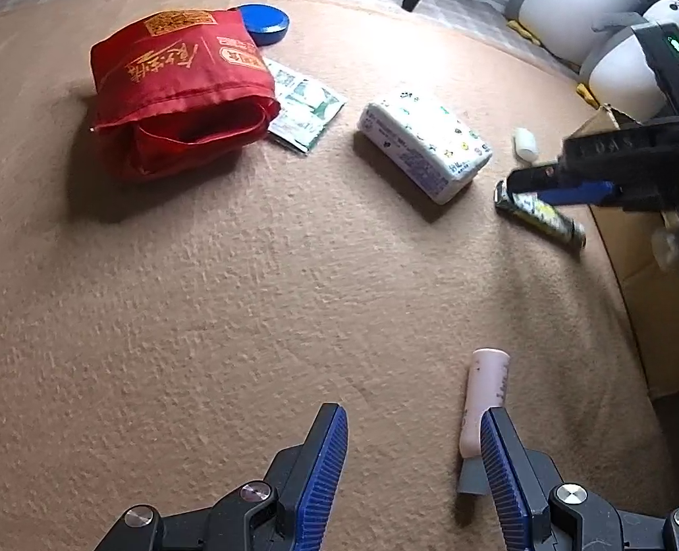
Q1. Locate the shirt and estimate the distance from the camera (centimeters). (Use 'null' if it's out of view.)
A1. null

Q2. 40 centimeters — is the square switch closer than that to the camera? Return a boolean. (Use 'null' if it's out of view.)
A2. null

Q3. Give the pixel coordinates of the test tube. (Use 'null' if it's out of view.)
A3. null

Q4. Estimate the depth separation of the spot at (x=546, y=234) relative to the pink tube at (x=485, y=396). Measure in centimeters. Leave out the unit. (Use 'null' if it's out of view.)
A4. 8.8

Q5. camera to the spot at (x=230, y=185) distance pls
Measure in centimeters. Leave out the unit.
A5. 20.6

